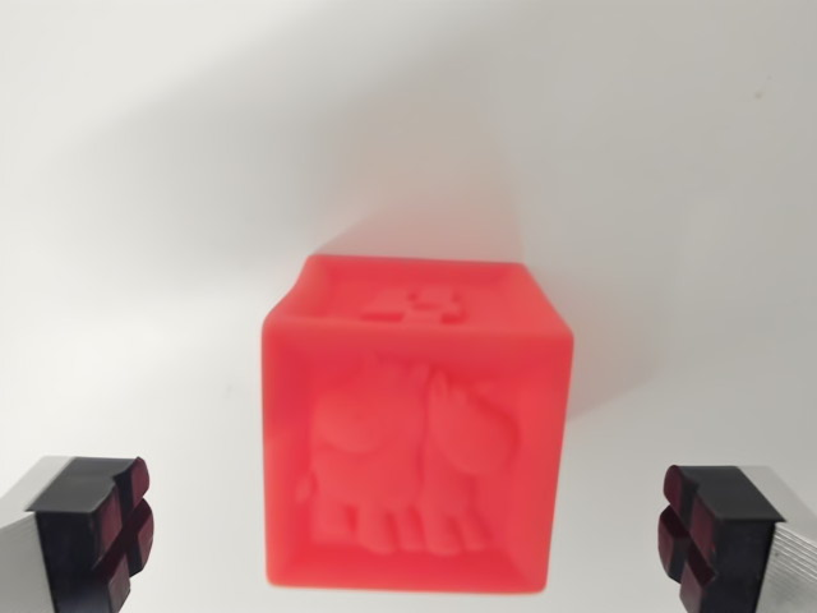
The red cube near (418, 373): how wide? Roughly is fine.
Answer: I'd say 5 centimetres.
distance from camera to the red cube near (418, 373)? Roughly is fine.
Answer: Around 11 centimetres.
